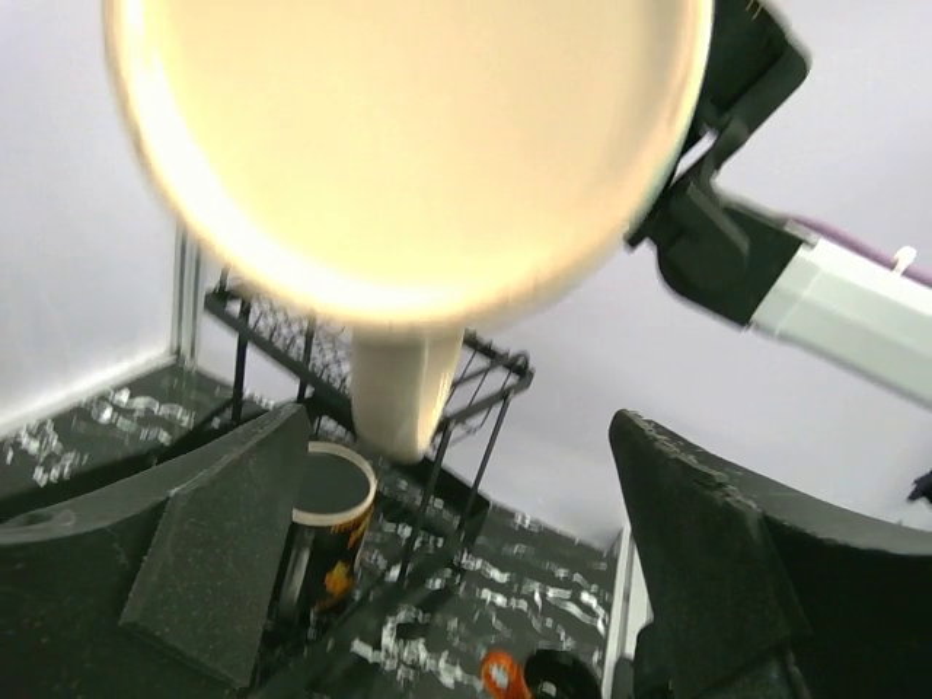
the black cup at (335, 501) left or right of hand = Left.
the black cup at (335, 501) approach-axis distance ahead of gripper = 140 millimeters.
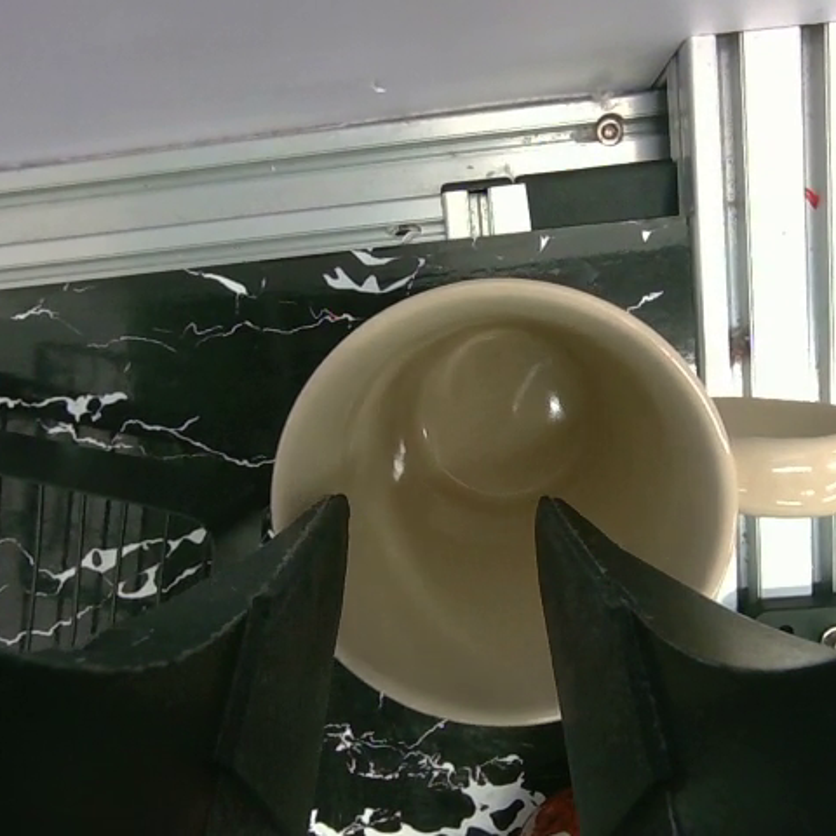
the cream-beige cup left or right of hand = Right.
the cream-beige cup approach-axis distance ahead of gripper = 97 millimeters.
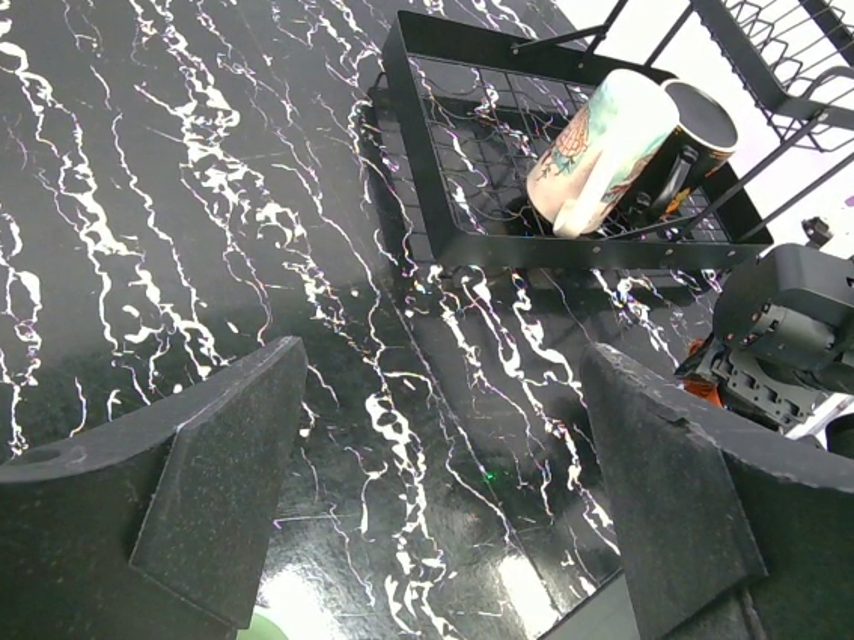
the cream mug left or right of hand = Right.
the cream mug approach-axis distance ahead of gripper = 348 millimeters.
